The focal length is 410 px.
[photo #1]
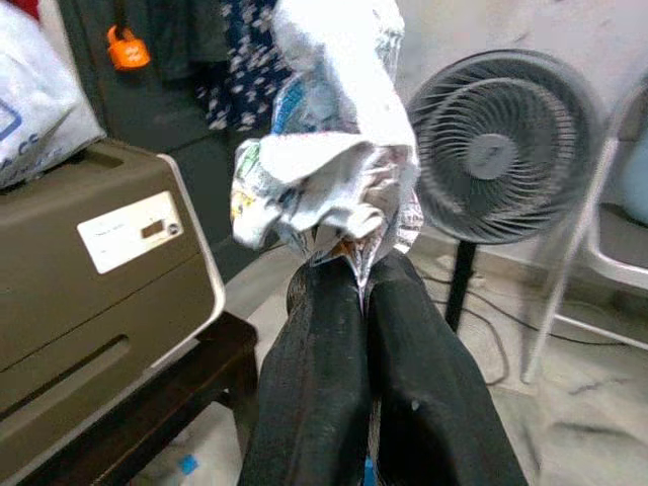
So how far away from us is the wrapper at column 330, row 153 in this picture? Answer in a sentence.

From the lens, the wrapper at column 330, row 153 is about 2.7 inches away.

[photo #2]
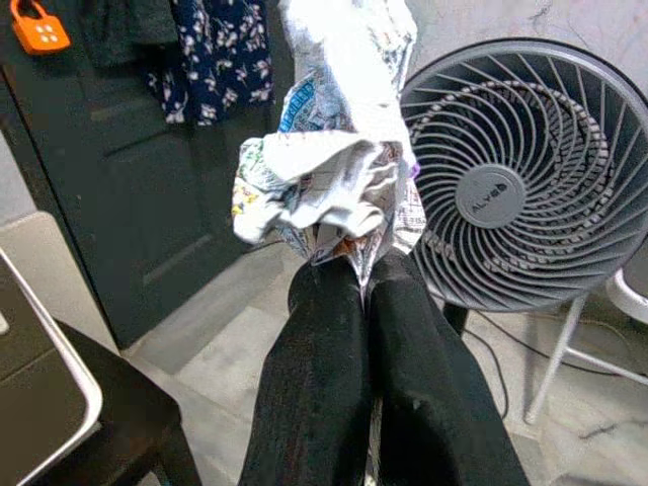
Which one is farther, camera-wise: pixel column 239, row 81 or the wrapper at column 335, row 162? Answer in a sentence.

Checking pixel column 239, row 81 against the wrapper at column 335, row 162, the farther from the camera turns out to be pixel column 239, row 81.

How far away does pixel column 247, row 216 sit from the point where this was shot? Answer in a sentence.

From where the picture was taken, pixel column 247, row 216 is about 3.0 inches away.

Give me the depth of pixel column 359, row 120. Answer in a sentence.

The range from the camera to pixel column 359, row 120 is 3.0 inches.

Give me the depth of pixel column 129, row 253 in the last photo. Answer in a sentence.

Along the camera's viewing axis, pixel column 129, row 253 in the last photo is 37.1 inches out.

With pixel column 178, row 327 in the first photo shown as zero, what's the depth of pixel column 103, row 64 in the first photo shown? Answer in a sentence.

The difference in camera distance, pixel column 103, row 64 in the first photo shown minus pixel column 178, row 327 in the first photo shown, is 14.4 inches.

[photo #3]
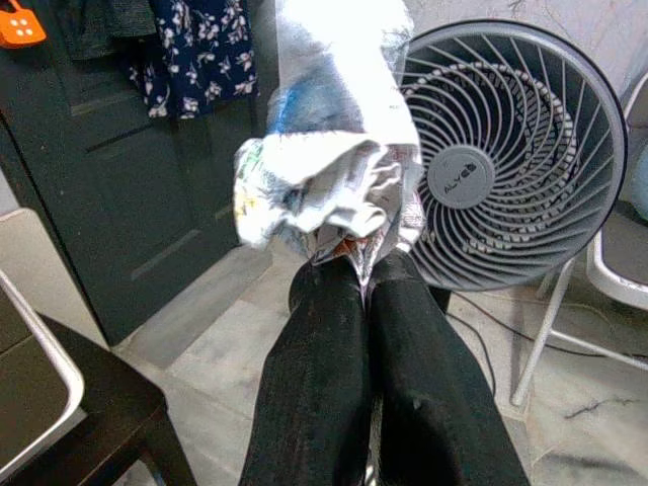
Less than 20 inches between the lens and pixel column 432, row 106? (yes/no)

yes

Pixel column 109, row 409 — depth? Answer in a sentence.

Pixel column 109, row 409 has a depth from the camera of 18.0 inches.

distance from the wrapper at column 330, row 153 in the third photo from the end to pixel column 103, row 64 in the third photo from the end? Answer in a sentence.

The Euclidean distance from the wrapper at column 330, row 153 in the third photo from the end to pixel column 103, row 64 in the third photo from the end measures 36.2 inches.

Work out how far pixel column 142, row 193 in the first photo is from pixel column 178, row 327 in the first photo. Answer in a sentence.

Pixel column 142, row 193 in the first photo and pixel column 178, row 327 in the first photo are 5.8 inches apart.

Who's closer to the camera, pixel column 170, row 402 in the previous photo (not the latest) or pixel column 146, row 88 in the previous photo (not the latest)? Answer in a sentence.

The nearer to the camera, of pixel column 170, row 402 in the previous photo (not the latest) and pixel column 146, row 88 in the previous photo (not the latest), is pixel column 170, row 402 in the previous photo (not the latest).

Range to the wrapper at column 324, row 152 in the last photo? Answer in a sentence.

In camera coordinates, the wrapper at column 324, row 152 in the last photo has a depth of 3.0 inches.

